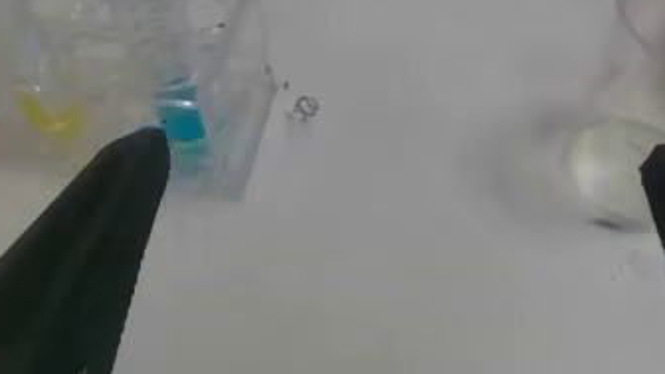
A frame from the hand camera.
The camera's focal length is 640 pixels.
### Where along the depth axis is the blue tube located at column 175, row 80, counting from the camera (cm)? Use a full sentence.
In camera coordinates, the blue tube located at column 175, row 80 has a depth of 28.8 cm.

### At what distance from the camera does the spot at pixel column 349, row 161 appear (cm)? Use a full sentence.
Seen from the camera, the spot at pixel column 349, row 161 lies at a depth of 34.3 cm.

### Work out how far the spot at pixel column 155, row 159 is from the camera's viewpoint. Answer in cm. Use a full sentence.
The distance from the camera to the spot at pixel column 155, row 159 is 11.5 cm.

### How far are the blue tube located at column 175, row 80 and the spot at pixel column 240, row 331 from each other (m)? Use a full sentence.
The Euclidean distance from the blue tube located at column 175, row 80 to the spot at pixel column 240, row 331 measures 0.116 m.

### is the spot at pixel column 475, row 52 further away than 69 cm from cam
no

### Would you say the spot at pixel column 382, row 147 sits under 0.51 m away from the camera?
yes

